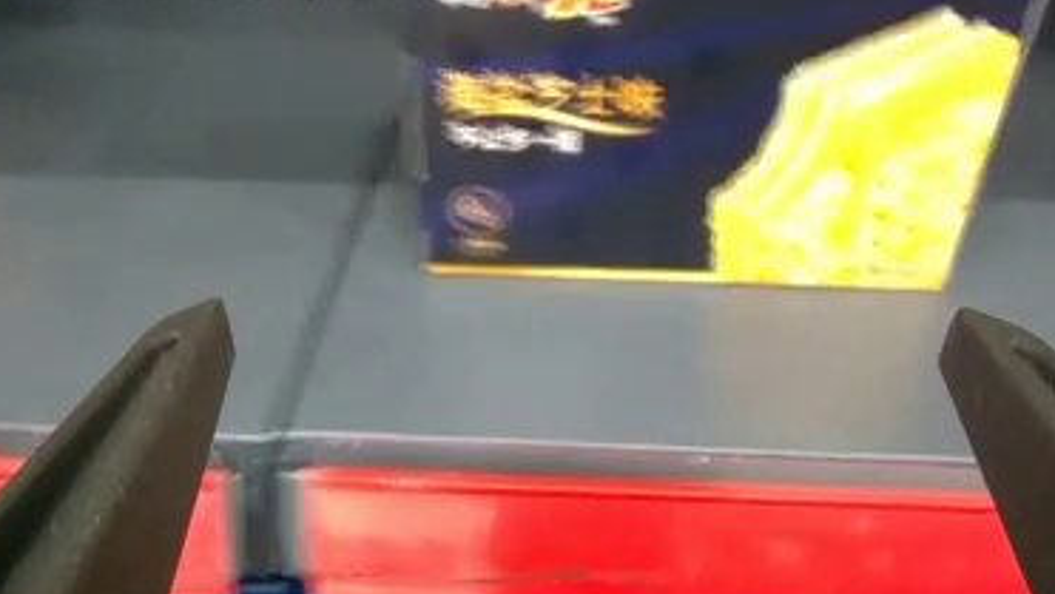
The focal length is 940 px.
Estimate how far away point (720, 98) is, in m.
0.27
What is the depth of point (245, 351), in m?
0.28
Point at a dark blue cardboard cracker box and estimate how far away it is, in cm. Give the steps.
Pixel: (718, 66)
Opposite edges: (409, 86), (1009, 93)
Size in pixels = sqrt((1009 - 409)^2 + (93 - 86)^2) = 600 px
Physical size: about 16.9 cm
Distance from the camera = focal length * physical size / size in pixels = 940 * 16.9 / 600 = 26.5 cm
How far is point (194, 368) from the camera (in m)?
0.11
